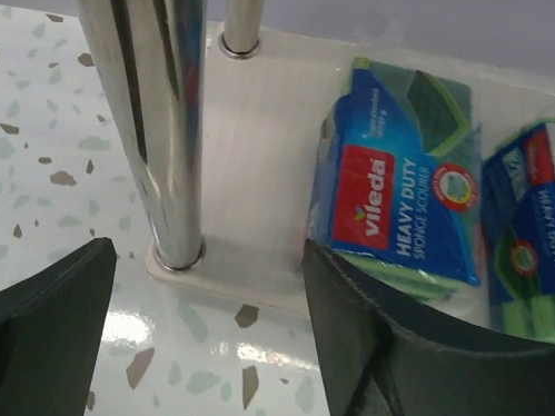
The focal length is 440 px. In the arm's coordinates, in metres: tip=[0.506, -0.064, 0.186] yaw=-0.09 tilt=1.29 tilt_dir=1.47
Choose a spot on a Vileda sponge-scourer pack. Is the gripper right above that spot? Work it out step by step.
Vileda sponge-scourer pack: pixel (396, 179)
Going straight down, the gripper lands at: (205, 318)
Error right in the image ≈ 0.093 m
Error up in the image ≈ 0.050 m
Image right, in the arm's axes = (cos(yaw), sin(yaw)) = (cos(-0.09), sin(-0.09)) = (0.996, -0.090)
Image up, in the arm's axes = (-sin(yaw), cos(yaw)) = (0.090, 0.996)
Move = error right × image right + error up × image up = 0.093 × (0.996, -0.090) + 0.050 × (0.090, 0.996) = (0.097, 0.041) m
Target = tip + move = (0.506, -0.064) + (0.097, 0.041) = (0.603, -0.023) m
Distance to move = √(0.097² + 0.041²) = 0.105 m
Lined up (within 0.02 m)? 0.105 ≥ 0.02, so no
